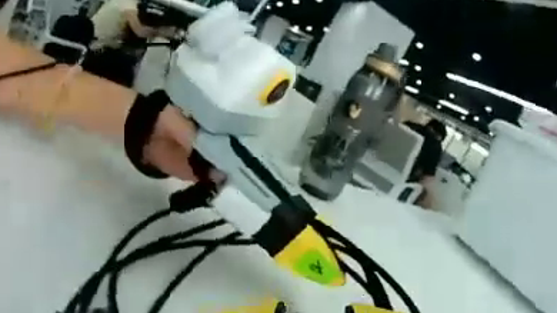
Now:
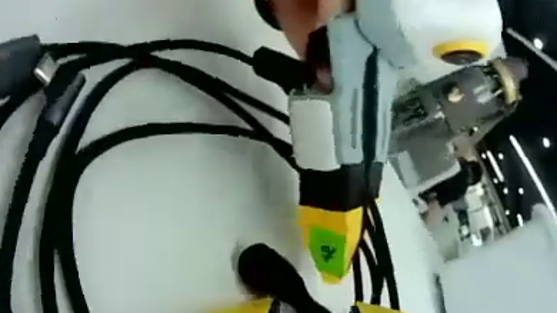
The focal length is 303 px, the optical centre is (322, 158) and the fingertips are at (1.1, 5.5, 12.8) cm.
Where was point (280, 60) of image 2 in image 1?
[186, 192]
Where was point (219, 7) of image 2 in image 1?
[134, 187]
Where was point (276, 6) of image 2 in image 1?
[155, 162]
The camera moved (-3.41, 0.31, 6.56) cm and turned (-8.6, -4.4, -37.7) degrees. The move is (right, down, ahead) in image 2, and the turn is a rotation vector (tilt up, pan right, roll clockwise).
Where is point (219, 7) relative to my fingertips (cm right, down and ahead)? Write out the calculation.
In image 1: (134, 187)
Lens distortion: too large to triangulate
Depth by eye ~ 18.8 cm
Right of the camera ~ -7.4 cm
Down from the camera ~ -10.7 cm
From the fingertips = (right, down, depth) - fingertips = (-7.4, -10.7, 18.8) - (1.1, 5.5, 12.8) = (-8.5, -16.2, 6.0) cm
Between the fingers? no
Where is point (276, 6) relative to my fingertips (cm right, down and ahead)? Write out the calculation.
In image 1: (155, 162)
Lens distortion: too large to triangulate
Depth by eye ~ 14.5 cm
Right of the camera ~ -2.5 cm
Down from the camera ~ -8.1 cm
From the fingertips = (right, down, depth) - fingertips = (-2.5, -8.1, 14.5) - (1.1, 5.5, 12.8) = (-3.6, -13.6, 1.7) cm
Between the fingers? no
